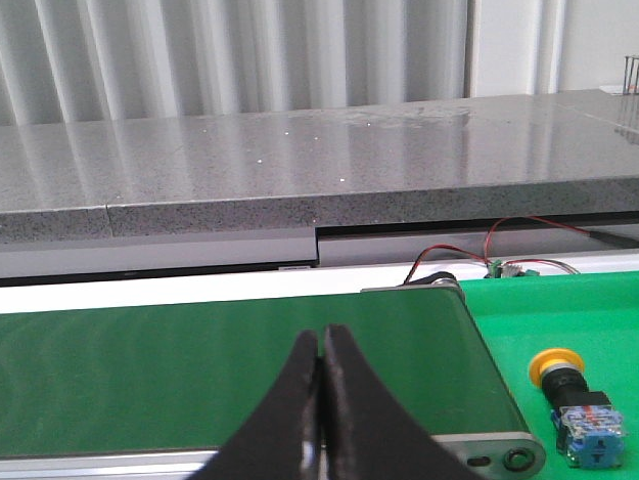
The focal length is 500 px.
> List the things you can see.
Dark green conveyor-like unit, motor-like part, wires, grey countertop, cabinet panels, gripper.
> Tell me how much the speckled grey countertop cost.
I can't tell what the countertop cost from a photo.
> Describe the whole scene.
A dark green, flat-topped unit that looks like a small conveyor sits on a bright green surface, with a small motor-like part with a yellow end at its right. Red and black wires run behind it, and a speckled grey countertop and pale cabinet panels fill the background. A dark, blurred two-pronged shape, probably the gripper, reaches in from the bottom edge.
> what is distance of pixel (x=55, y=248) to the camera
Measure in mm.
594 mm.
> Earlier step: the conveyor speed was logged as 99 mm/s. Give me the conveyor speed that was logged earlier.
The logged conveyor speed was 99 mm/s.
